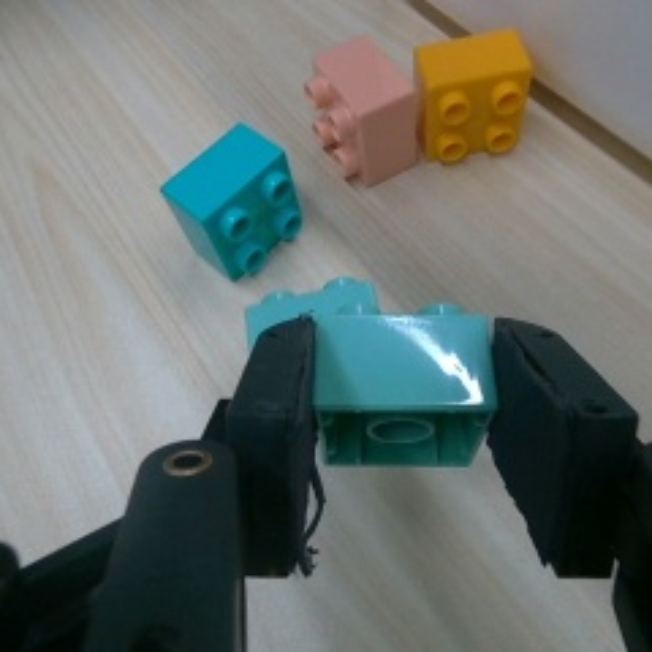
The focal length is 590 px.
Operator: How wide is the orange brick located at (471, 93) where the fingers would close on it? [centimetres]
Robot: That'd be about 3.1 centimetres.
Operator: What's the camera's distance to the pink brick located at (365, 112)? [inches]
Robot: The camera is 6.6 inches from the pink brick located at (365, 112).
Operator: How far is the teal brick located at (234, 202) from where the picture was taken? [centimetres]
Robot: Estimated at 16.1 centimetres.
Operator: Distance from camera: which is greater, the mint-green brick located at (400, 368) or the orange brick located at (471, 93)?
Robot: The orange brick lies farther out.
